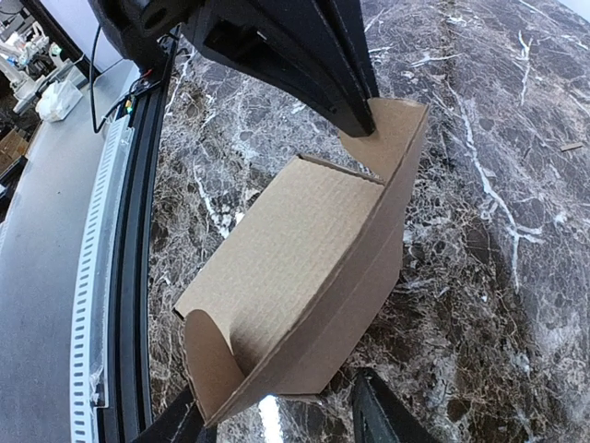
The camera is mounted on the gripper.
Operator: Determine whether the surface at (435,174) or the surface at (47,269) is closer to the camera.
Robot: The surface at (435,174), I think.
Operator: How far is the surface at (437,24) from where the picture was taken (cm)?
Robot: About 34.9 centimeters.
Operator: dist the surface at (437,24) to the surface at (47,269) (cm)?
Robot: It's about 66.3 centimeters.
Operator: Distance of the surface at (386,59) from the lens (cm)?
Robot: Around 34.0 centimeters.
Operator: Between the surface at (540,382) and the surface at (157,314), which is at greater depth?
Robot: The surface at (157,314) is more distant.
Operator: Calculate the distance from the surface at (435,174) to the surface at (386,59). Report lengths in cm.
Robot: I'd say 18.3 centimeters.
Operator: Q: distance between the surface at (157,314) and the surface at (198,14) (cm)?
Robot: roughly 26.1 centimeters
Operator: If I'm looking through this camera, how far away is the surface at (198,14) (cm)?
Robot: It's about 8.8 centimeters away.
